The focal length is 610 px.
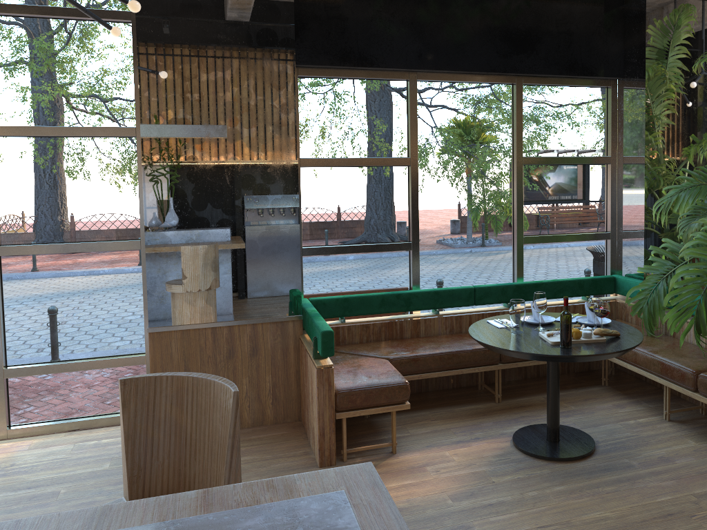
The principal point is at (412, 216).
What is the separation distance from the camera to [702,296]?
4.24 meters

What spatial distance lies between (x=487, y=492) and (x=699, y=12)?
440 cm

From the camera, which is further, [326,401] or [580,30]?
[580,30]

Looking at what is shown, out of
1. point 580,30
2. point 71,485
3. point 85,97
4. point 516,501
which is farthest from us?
point 580,30

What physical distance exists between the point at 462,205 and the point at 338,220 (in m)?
1.08

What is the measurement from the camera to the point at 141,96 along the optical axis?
4.04m

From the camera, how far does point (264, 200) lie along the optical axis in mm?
4321

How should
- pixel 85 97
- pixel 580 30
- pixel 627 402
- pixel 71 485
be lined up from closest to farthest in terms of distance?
pixel 71 485
pixel 85 97
pixel 627 402
pixel 580 30

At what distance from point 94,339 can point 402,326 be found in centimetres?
228

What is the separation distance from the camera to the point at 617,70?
5495mm

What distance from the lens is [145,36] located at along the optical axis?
13.2 feet

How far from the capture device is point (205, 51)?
13.6ft

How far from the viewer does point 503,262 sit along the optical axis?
5412 millimetres

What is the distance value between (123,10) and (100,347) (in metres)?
2.43

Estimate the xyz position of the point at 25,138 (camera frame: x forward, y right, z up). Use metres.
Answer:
(4.23, -2.66, 0.54)

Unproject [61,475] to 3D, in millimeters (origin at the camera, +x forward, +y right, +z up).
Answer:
(3695, -2112, -1567)

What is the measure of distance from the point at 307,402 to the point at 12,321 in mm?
2143

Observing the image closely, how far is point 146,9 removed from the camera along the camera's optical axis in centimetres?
402

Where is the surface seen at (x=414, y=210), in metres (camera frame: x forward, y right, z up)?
(5.07, 0.02, 0.05)

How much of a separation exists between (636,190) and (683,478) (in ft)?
8.47

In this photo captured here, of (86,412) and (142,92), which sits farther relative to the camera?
(86,412)

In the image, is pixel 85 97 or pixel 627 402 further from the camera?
pixel 627 402

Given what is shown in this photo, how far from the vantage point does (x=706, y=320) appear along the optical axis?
423 cm
